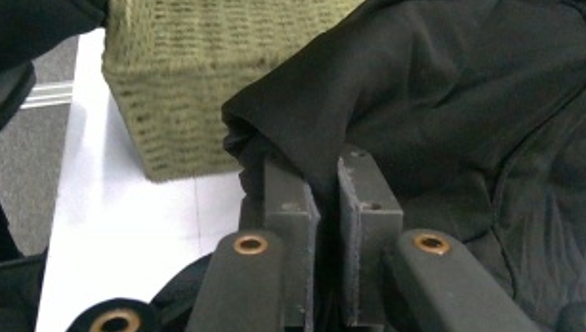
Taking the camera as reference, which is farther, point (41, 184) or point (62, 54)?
point (62, 54)

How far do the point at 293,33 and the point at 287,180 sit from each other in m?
0.364

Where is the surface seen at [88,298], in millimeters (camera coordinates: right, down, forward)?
(-135, 88, 270)

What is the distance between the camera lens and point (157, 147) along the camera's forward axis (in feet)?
0.955

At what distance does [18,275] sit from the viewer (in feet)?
1.459

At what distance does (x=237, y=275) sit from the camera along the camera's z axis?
63mm

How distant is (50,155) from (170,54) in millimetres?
886

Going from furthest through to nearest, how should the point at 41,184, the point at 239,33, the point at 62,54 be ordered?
the point at 62,54
the point at 41,184
the point at 239,33

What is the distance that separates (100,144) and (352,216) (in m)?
0.315

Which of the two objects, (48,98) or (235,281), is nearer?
(235,281)

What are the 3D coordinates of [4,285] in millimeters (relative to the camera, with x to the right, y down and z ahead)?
(-311, 129, 436)

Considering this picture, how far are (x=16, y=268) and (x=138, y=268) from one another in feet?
0.869

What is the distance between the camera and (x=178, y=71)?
23.7 cm

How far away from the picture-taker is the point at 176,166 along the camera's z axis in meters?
0.312

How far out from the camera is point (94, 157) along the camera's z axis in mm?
333

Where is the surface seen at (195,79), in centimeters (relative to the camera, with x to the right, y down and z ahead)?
(-5.8, -5.2, 24.5)

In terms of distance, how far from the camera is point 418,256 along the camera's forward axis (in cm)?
6.8

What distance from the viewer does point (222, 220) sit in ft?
1.012

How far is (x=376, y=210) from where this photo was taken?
3.06 inches

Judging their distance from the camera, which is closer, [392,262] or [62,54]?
[392,262]

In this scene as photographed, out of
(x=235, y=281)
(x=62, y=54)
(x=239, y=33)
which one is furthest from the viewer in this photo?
(x=62, y=54)

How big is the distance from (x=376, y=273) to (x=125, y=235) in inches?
10.22

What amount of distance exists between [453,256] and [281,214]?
3.0 centimetres
